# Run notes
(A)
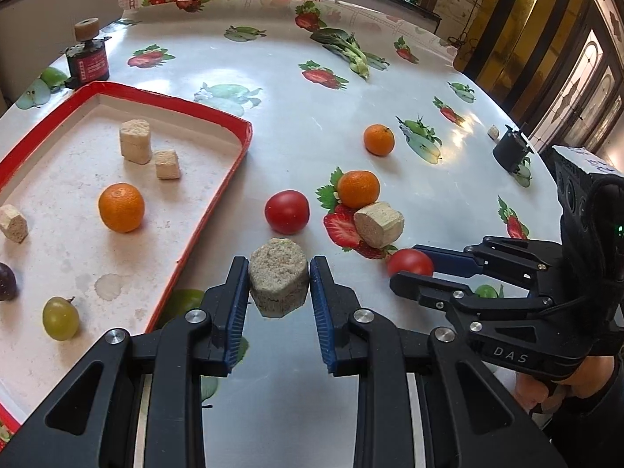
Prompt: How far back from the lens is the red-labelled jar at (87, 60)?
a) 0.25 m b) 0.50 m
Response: a)

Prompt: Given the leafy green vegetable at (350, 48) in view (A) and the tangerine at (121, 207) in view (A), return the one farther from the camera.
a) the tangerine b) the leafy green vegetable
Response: b)

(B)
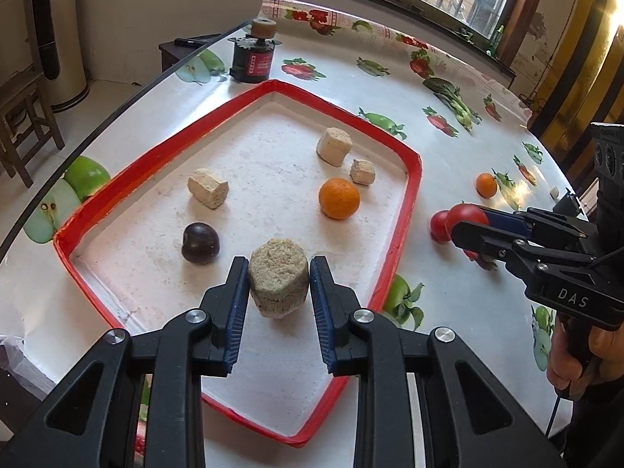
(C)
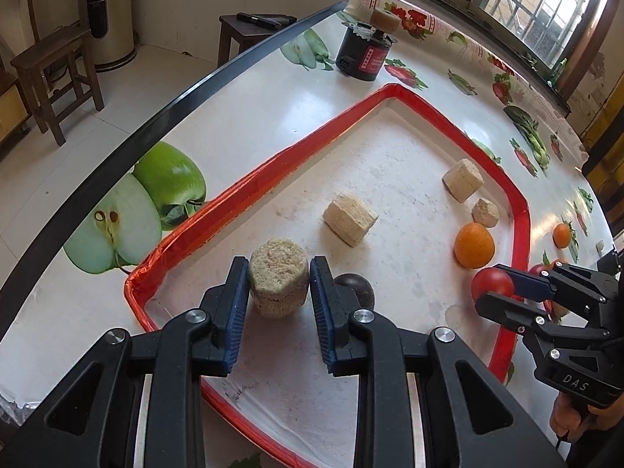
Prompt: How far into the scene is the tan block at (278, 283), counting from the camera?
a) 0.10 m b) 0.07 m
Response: a)

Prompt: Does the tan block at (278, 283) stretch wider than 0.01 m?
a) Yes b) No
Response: a)

